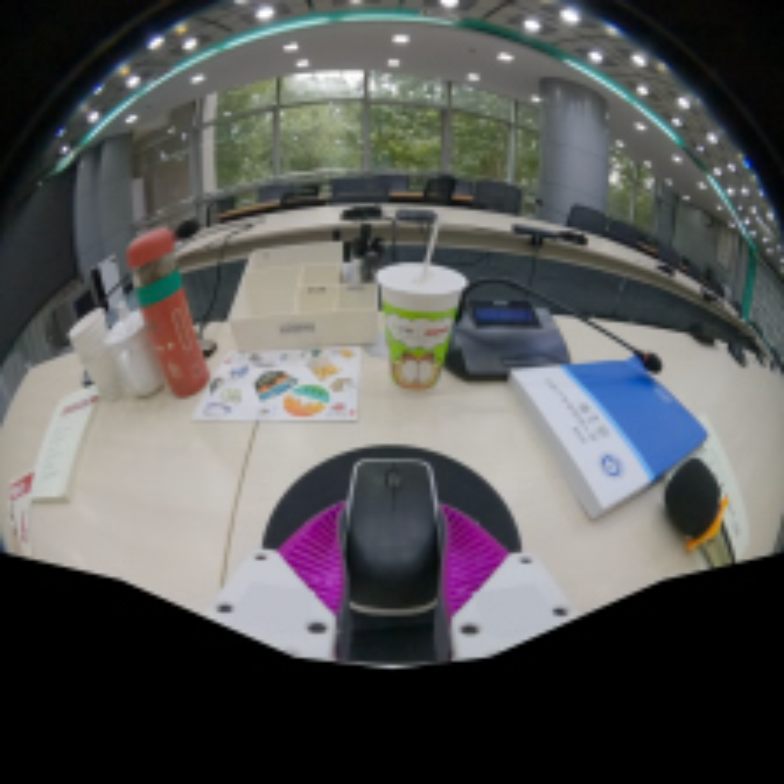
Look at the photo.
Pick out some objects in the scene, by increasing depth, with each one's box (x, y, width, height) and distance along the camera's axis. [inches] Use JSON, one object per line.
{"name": "red bottle", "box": [126, 228, 84, 171], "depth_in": 9.1}
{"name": "white cup", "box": [378, 262, 91, 126], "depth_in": 10.9}
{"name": "blue and white book", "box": [511, 357, 196, 161], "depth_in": 11.1}
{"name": "black conference microphone", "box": [175, 217, 25, 25], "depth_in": 12.0}
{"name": "sticker sheet", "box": [192, 346, 168, 74], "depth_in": 14.6}
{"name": "beige storage box", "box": [228, 242, 150, 112], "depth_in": 16.9}
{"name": "black conference microphone", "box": [511, 224, 77, 24], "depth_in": 51.5}

